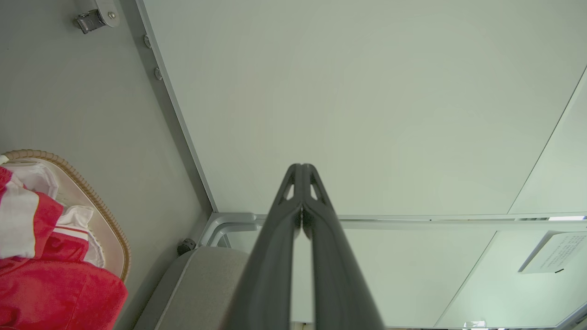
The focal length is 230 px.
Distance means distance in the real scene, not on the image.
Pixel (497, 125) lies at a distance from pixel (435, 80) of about 24.9 centimeters.
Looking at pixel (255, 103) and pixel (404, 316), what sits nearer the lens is pixel (255, 103).
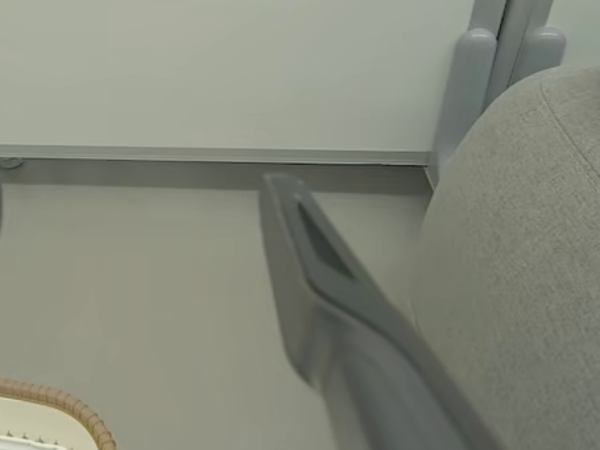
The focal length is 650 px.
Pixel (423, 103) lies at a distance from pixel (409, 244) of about 16.2 centimeters.
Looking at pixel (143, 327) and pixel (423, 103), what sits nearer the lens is pixel (143, 327).
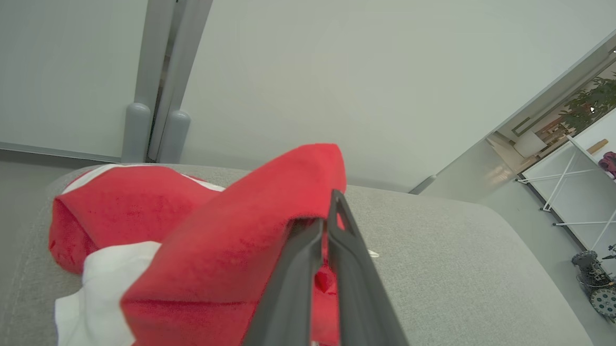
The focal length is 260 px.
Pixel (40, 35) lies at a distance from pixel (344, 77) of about 52.5 centimeters.
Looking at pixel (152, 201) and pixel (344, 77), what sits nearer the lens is pixel (152, 201).
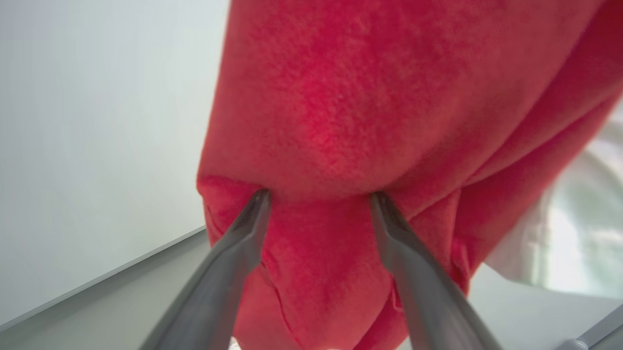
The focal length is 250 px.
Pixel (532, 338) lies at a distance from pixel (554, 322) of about 6.8 centimeters.
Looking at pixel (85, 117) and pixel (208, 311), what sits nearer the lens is pixel (208, 311).
